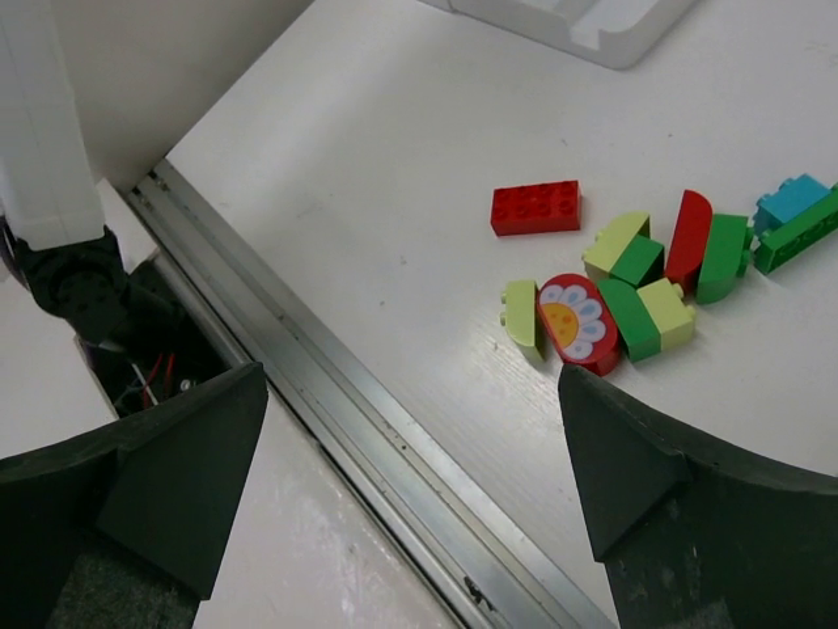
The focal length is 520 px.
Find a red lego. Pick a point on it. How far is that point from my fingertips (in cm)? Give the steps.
Where the fingertips would meet: at (410, 377), depth ≈ 14.9 cm
Red lego: at (540, 209), depth ≈ 37.0 cm
Forward = object depth - fingertip depth = 37.0 - 14.9 = 22.1 cm
Right of the fingertips ≈ 8.5 cm
Down from the fingertips ≈ -9.2 cm
Straight-line distance = √(forward² + right² + down²) = √(22.1² + 8.5² + (-9.2)²) = 25.4 cm
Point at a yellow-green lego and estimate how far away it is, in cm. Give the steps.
Position in the image: (661, 298)
Edges: (657, 280), (684, 343)
Span in the image = √((684 - 657)² + (343 - 280)²) = 69 px
Physical span ≈ 4.1 cm
Depth = focal length · physical span / span in the image = 520 · 4.1 / 69 = 30.9 cm
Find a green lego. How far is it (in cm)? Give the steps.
Position in the image: (638, 330)
Edges: (614, 280), (648, 355)
Span in the image = √((648 - 614)² + (355 - 280)²) = 82 px
Physical span ≈ 4.9 cm
Depth = focal length · physical span / span in the image = 520 · 4.9 / 82 = 31.1 cm
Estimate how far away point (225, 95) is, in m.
0.635
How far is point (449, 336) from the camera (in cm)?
37.9
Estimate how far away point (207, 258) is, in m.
0.527
